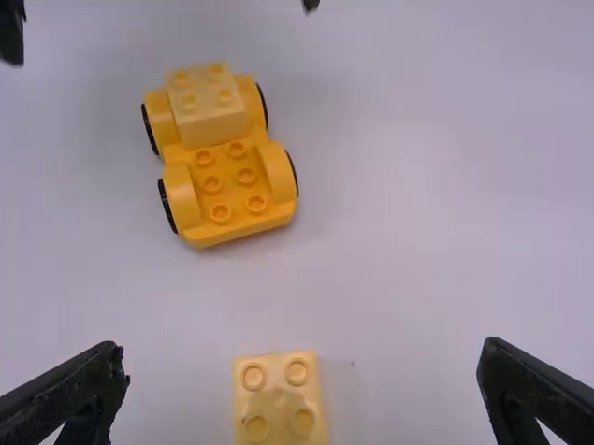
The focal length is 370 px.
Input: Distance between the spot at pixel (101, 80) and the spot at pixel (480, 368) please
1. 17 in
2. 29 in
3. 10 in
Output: 3. 10 in
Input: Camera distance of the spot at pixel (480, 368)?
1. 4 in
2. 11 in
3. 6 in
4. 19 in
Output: 1. 4 in
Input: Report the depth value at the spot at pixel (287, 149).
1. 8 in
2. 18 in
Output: 1. 8 in
